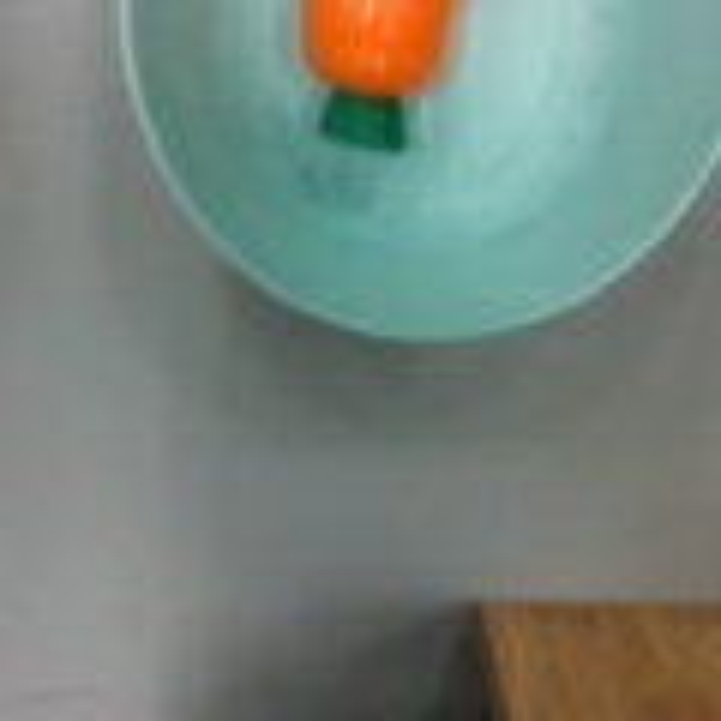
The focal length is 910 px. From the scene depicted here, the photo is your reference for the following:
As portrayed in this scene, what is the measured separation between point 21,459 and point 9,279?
0.168 feet

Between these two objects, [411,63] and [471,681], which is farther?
[471,681]

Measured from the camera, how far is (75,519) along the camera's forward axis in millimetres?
265

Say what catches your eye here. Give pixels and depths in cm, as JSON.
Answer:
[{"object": "carrot", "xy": [375, 45], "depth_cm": 19.9}]

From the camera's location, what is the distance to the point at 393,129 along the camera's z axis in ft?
0.696

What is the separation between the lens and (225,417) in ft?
0.847

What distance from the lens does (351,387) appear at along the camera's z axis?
0.258 meters

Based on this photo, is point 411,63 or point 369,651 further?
point 369,651

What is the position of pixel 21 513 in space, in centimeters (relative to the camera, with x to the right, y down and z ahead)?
(-10.6, 3.6, 26.3)

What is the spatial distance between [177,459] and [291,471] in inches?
1.29

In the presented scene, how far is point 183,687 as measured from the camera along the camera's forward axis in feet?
0.929

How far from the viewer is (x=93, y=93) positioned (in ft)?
0.760

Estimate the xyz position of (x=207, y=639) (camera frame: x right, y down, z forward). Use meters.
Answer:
(-0.056, 0.077, 0.279)

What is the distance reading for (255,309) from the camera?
0.249 meters

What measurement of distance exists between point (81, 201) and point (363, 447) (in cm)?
10.1

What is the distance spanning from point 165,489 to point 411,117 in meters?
0.125

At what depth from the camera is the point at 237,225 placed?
0.204 meters
